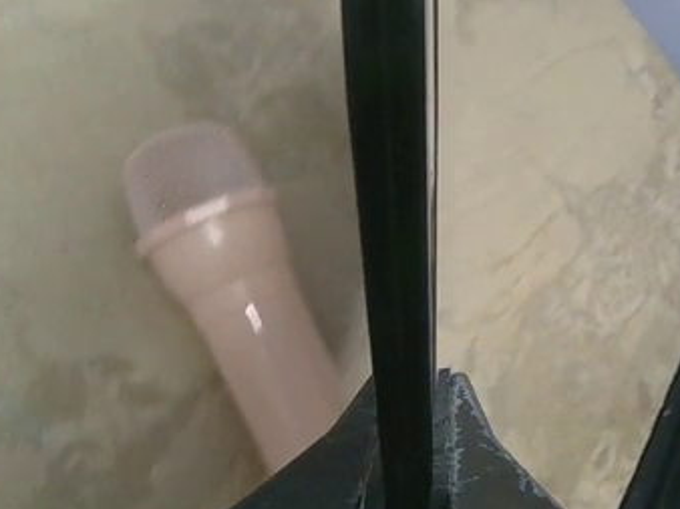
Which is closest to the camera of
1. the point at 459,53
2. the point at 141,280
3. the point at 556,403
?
the point at 141,280

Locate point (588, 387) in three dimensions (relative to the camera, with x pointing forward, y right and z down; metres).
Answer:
(0.388, 0.127, 0.068)

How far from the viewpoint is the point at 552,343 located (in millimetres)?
386

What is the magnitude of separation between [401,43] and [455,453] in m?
0.061

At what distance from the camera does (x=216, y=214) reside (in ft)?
0.835

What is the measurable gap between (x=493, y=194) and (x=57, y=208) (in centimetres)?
21.6

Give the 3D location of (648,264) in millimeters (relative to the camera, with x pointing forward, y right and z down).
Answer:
(461, 190, 6)

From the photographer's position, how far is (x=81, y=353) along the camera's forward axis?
264mm

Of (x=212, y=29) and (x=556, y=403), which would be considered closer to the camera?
(x=212, y=29)

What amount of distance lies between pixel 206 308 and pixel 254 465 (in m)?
0.059

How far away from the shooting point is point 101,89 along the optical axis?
0.305m

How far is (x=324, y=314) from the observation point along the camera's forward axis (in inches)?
12.55

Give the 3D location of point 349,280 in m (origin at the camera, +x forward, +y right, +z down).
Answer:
(0.333, 0.005, 0.011)

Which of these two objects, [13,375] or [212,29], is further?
[212,29]

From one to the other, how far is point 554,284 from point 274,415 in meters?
0.200

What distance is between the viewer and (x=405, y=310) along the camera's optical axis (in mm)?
71

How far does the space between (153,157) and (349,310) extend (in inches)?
4.10

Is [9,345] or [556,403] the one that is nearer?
[9,345]

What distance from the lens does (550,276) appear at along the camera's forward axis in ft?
1.327

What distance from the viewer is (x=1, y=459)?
0.240 m

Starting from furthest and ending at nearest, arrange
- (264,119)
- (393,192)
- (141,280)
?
1. (264,119)
2. (141,280)
3. (393,192)

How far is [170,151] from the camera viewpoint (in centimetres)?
26.3

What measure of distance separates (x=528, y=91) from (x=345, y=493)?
40.9 centimetres
